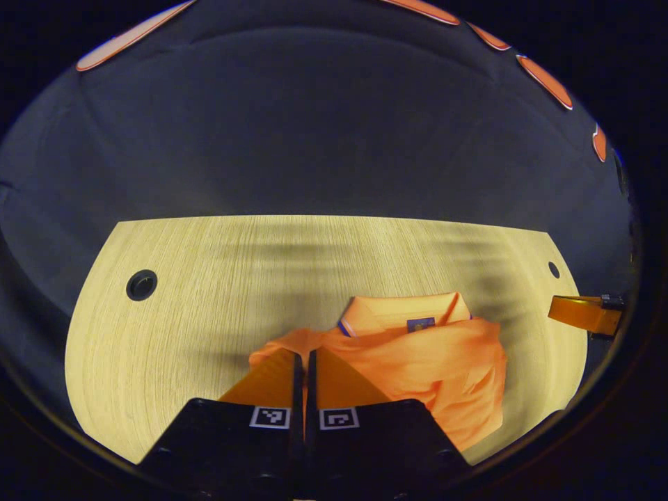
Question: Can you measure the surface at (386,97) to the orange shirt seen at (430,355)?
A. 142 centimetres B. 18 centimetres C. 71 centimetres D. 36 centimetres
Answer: D.

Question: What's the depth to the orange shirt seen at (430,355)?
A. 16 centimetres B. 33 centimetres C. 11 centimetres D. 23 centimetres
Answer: D.

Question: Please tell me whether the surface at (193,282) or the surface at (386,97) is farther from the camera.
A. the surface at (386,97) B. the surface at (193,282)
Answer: B.

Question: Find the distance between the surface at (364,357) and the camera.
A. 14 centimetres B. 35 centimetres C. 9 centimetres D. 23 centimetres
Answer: D.

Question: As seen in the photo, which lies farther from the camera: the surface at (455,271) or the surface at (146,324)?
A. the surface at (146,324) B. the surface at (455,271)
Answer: B.

